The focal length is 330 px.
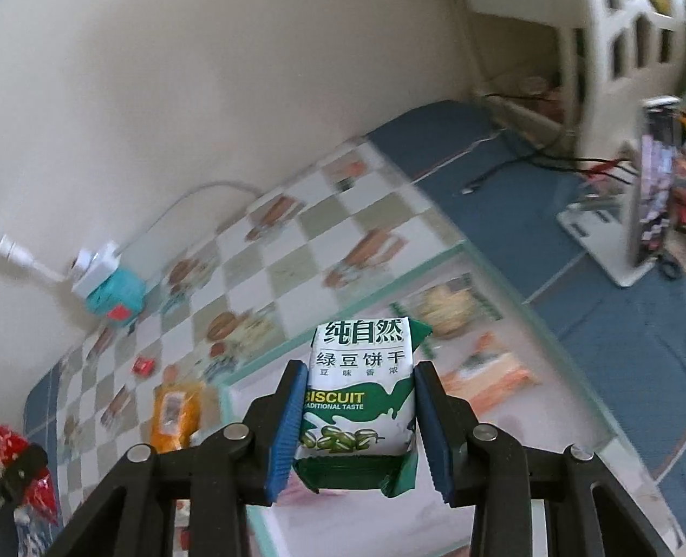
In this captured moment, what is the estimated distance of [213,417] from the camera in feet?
1.105

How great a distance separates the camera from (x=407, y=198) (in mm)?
409

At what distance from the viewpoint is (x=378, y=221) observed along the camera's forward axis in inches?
15.95

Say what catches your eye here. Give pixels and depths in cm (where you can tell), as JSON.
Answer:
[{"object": "tray", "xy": [269, 539], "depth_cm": 22.1}, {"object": "red bag", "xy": [7, 447]}, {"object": "green-and-white biscuit packet", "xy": [361, 387], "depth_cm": 10.6}, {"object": "orange packet", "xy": [175, 409], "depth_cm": 31.4}, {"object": "white stand", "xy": [632, 203], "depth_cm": 19.8}]

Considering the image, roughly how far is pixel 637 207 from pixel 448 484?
0.286 metres

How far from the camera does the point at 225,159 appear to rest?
0.477 metres

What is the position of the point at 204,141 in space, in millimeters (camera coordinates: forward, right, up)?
(442, -211, 206)

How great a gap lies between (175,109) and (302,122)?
201 mm

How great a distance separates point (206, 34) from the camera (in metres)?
0.335

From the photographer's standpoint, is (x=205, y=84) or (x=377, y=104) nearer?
(x=205, y=84)

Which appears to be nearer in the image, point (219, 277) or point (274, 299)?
point (274, 299)

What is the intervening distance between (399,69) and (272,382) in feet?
1.670

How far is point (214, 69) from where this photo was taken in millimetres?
375

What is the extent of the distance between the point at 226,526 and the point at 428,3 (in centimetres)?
62.4

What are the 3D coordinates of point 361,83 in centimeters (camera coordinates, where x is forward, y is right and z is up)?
(47.3, 2.7, 31.6)

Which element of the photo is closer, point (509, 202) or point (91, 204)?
point (509, 202)

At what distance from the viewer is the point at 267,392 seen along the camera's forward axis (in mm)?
326

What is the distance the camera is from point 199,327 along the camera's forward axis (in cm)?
42.4
